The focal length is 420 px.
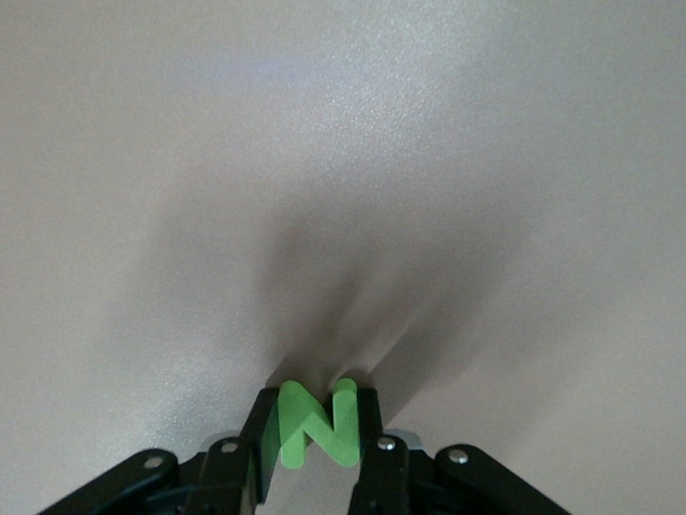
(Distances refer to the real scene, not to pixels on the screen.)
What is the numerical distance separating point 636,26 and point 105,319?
0.204m

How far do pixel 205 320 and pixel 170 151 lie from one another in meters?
0.060

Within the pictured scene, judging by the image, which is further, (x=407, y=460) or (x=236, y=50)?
(x=236, y=50)

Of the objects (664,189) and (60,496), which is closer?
(664,189)

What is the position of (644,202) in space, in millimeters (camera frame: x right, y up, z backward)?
(101, 19, -138)

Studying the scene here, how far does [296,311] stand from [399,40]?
0.318 feet

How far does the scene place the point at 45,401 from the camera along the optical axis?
16.1 centimetres

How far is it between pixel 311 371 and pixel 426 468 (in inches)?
2.22

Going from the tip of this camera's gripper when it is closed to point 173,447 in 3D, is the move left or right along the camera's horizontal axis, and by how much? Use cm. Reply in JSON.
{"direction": "left", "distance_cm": 5.7}

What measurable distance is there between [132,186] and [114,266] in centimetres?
3.0

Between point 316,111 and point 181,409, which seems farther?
point 181,409

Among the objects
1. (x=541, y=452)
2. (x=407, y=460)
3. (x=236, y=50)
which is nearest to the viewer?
(x=407, y=460)

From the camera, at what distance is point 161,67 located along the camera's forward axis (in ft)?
0.443

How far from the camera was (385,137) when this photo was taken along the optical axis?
13.7 centimetres

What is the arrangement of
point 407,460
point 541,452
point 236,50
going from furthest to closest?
point 541,452
point 236,50
point 407,460

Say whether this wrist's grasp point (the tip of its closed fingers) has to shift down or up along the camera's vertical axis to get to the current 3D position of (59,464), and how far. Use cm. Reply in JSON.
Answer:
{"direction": "down", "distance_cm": 2.3}

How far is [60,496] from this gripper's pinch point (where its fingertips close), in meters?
0.113

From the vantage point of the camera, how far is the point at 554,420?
155mm

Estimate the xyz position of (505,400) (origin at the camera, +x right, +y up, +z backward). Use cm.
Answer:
(6.0, -5.3, -15.4)

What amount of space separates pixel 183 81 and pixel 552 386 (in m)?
0.168

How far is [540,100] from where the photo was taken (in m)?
0.133

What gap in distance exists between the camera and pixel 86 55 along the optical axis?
13.5 cm

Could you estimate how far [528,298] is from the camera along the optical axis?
5.74 inches

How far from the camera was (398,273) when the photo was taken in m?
0.146

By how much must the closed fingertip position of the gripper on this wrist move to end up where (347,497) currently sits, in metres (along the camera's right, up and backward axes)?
(0.012, -0.035, -0.001)

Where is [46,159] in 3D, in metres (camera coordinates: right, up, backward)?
(-0.103, 0.035, -0.142)

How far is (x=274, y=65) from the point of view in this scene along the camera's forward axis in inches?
5.27
